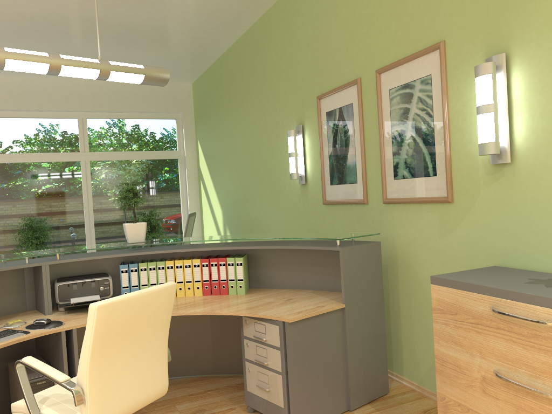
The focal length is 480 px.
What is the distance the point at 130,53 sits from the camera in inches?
257

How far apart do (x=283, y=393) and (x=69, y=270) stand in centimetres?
191

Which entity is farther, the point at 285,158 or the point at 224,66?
the point at 224,66

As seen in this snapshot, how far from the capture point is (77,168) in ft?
25.6

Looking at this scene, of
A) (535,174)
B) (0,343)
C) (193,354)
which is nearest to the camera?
(535,174)

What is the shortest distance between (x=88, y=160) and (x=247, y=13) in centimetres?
398

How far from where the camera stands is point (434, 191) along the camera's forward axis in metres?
3.10

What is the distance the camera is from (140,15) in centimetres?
525

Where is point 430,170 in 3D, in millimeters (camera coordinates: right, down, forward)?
(1010, -241, 3116)

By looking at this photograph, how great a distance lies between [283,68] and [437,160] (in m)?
2.48

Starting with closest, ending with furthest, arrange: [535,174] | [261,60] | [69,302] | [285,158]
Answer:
[535,174]
[69,302]
[285,158]
[261,60]

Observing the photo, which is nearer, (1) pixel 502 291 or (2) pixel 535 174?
(1) pixel 502 291

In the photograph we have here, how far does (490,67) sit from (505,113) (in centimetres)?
26

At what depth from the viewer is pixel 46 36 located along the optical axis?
224 inches

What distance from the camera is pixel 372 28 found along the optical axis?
3592 millimetres

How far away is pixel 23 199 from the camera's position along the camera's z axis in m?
7.50

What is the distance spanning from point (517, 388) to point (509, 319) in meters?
0.29

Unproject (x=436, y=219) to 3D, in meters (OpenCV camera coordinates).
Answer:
(1.04, 0.08, 3.10)

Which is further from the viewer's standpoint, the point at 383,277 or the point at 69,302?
the point at 383,277

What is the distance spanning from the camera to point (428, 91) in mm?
3087

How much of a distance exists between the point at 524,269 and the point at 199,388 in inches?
96.6

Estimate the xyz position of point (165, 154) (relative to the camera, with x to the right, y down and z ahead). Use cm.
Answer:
(-194, -92, 837)

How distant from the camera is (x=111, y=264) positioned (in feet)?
12.4
